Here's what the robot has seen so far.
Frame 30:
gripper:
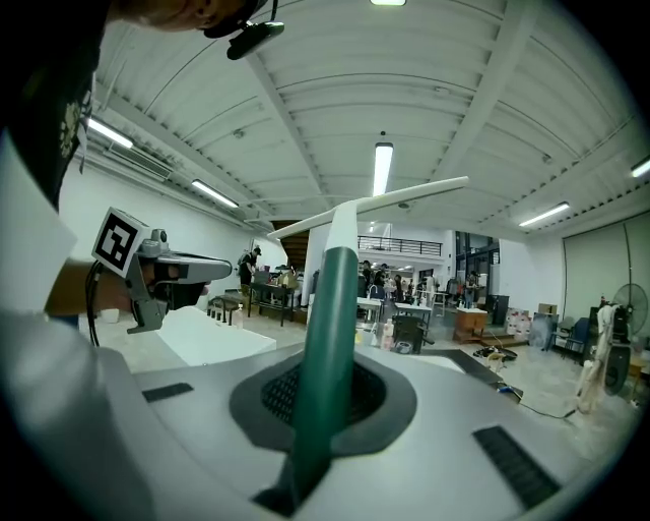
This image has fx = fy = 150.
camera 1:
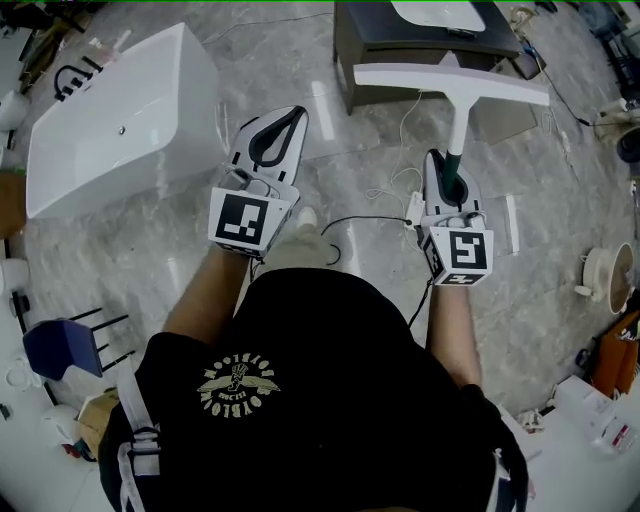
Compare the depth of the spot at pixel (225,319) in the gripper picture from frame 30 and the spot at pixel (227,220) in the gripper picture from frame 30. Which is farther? spot at pixel (227,220) in the gripper picture from frame 30
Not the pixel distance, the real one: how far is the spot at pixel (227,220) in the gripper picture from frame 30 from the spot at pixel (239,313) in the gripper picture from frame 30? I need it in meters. 3.85
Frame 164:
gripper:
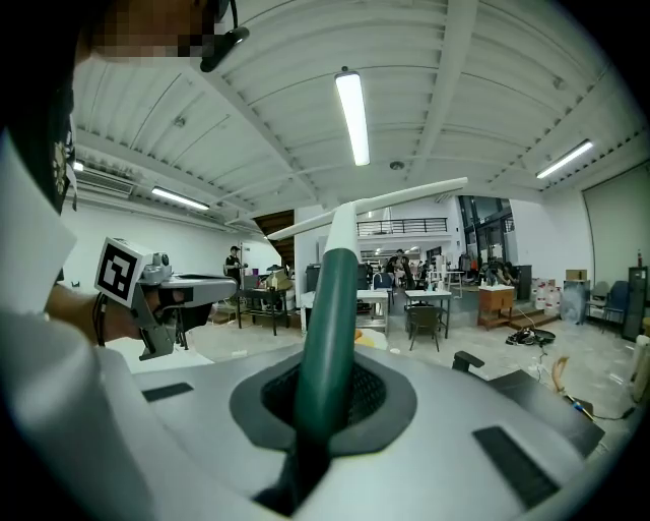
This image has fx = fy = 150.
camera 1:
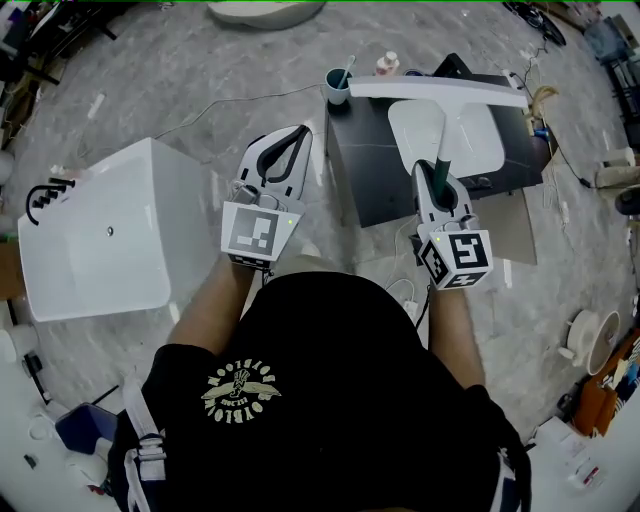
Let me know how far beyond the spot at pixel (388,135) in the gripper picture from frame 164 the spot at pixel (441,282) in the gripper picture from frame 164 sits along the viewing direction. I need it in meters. 0.74
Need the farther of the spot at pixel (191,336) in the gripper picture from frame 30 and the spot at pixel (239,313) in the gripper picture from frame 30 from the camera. spot at pixel (239,313) in the gripper picture from frame 30
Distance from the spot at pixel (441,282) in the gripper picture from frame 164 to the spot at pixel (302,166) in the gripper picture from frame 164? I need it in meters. 3.05
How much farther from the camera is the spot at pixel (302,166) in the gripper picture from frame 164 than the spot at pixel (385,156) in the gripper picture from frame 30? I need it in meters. 0.80
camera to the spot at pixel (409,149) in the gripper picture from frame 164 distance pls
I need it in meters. 1.75
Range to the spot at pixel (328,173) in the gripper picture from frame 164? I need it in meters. 2.47
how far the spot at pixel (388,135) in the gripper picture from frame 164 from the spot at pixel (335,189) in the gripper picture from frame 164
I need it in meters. 1.51
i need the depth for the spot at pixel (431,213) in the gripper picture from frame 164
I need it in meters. 4.64
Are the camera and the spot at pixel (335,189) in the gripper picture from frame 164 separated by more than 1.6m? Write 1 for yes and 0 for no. 1
